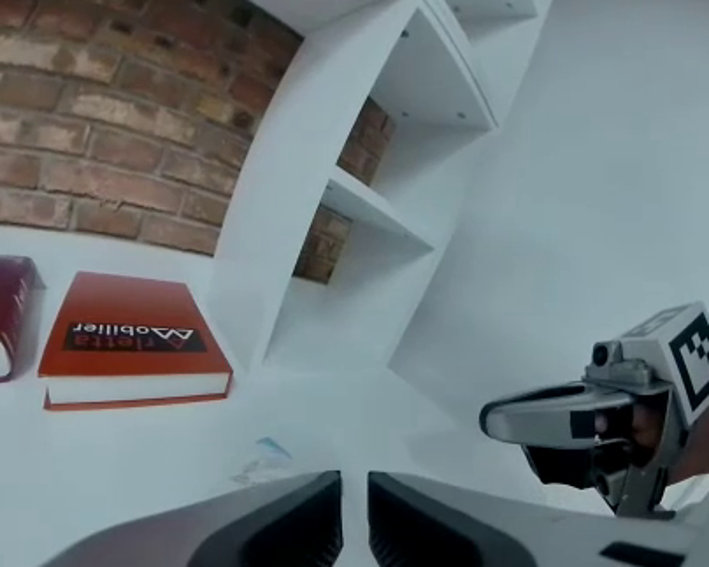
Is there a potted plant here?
No, there is no potted plant in view.
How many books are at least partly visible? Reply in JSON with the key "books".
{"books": 2}
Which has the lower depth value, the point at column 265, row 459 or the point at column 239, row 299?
The point at column 265, row 459
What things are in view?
A red book, part of a dark red book, white shelves, a brick wall, a small clear and blue item, and gripper parts, including a hand-held one with a black-and-white marker.
